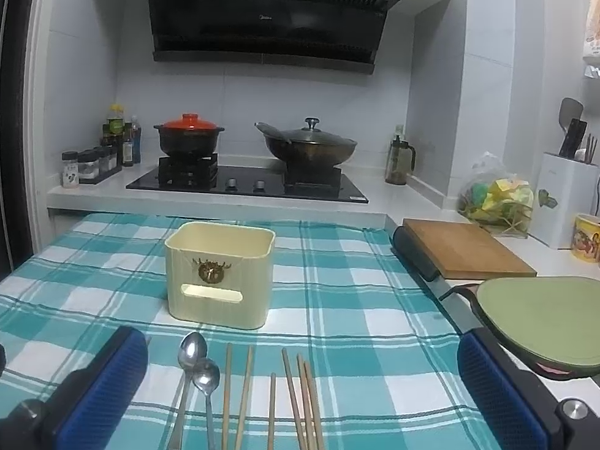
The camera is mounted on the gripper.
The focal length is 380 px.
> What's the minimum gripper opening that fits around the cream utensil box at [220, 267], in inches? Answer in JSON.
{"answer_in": 6.3}
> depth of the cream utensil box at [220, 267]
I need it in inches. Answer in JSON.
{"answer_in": 20.8}
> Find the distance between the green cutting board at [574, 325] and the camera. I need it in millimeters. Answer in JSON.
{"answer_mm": 462}
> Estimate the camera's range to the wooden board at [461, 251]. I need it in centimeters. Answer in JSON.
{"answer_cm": 73.6}
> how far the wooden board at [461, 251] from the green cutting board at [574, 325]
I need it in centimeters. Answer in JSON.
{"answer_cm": 30.7}
